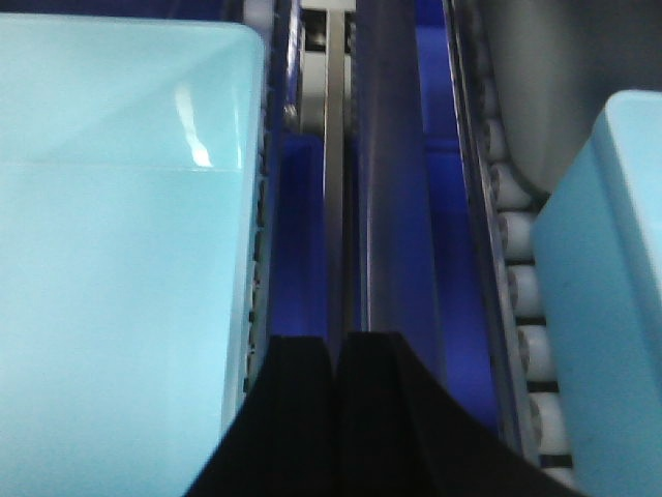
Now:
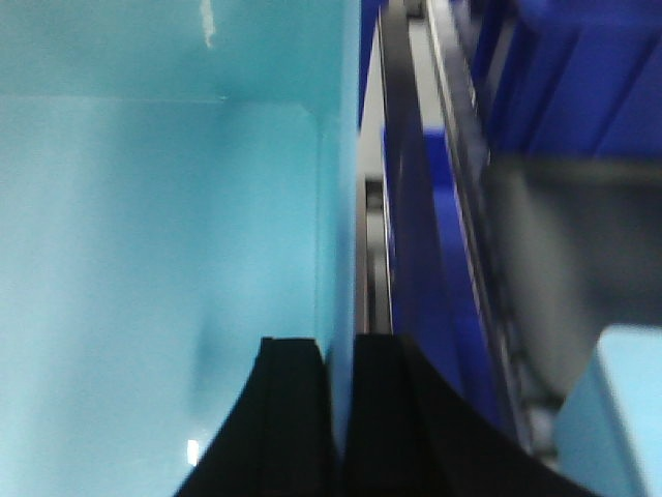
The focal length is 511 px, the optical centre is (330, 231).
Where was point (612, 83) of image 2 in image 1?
out of view
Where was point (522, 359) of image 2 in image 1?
[504, 163]
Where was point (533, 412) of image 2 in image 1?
[511, 219]
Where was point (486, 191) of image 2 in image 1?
out of view
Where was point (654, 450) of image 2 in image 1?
[657, 230]
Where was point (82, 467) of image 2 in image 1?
out of view
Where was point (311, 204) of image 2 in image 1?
out of view
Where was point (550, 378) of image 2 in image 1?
[534, 181]
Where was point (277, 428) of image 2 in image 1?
on the gripper
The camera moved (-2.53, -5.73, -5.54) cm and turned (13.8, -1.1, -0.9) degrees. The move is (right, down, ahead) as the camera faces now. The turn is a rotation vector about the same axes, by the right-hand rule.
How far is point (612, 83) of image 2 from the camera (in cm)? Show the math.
Same point in image 1: out of view, so can't triangulate
Estimated depth ≈ 43.5 cm
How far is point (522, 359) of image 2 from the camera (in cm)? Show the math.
Same point in image 1: (504, 163)
Lens distortion: small
Corrected for the turn = (504, 163) rotated by (-13.8, 1.1, 0.9) degrees = (515, 289)
Parallax in y = 289 - 359 = -70 px
Pixels from centre = 289 - 231 = 58 px
Depth = (focal length × move down - pixels from centre × move ahead) / parallax = (511 × (-5.73) - 58 × (-5.54)) / (-70) = (-2928.03 - (-321.32)) / (-70) = -2606.71 / (-70) = 37.2 cm
